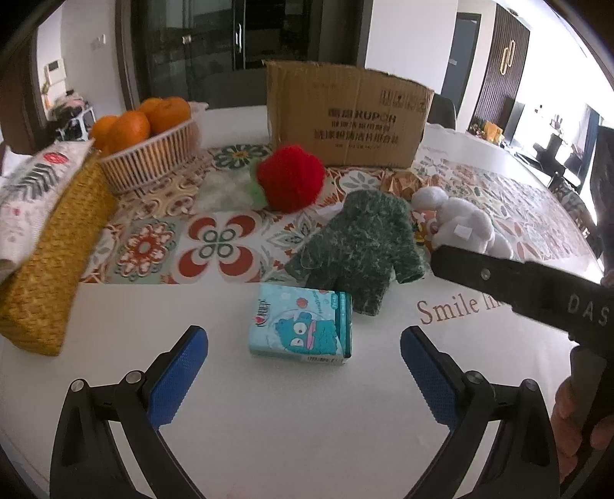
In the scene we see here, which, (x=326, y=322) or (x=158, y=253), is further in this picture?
(x=158, y=253)

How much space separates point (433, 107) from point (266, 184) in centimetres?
79.8

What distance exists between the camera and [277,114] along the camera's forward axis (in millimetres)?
257

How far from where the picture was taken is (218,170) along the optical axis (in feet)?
1.07

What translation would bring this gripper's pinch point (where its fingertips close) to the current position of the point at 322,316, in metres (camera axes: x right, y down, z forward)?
(0.013, 0.004, 0.032)

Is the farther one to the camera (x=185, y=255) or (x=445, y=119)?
(x=445, y=119)

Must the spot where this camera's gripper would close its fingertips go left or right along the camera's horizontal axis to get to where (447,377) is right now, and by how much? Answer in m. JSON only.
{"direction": "right", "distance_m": 0.052}

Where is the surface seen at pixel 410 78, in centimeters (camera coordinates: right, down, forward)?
(69.7, -120.1, 108.3)

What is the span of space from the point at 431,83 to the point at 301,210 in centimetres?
166.9

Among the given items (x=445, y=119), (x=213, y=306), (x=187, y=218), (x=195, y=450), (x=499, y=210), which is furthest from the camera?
(x=445, y=119)

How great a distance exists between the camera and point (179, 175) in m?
0.32

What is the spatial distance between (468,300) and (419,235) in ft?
0.30

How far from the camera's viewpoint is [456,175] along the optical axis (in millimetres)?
383

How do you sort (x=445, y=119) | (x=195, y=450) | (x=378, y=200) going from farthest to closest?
(x=445, y=119), (x=378, y=200), (x=195, y=450)

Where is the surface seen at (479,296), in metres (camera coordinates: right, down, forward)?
(0.195, 0.040, 0.208)

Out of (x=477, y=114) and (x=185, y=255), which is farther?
(x=477, y=114)

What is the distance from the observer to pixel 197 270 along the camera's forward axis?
21.3cm

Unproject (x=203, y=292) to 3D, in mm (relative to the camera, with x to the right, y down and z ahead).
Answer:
(-91, 29, 198)

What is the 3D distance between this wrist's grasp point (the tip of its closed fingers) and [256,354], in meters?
0.06

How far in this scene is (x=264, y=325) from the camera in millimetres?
155

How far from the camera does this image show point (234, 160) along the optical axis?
1.136 feet

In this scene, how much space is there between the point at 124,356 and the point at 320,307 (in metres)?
0.18

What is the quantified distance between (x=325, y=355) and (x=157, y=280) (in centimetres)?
17.4

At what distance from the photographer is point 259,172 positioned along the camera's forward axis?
24.8 cm

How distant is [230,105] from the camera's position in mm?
559

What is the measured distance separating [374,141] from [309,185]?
153 millimetres

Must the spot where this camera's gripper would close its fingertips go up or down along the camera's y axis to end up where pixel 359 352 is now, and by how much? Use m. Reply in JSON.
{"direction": "down", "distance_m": 0.038}
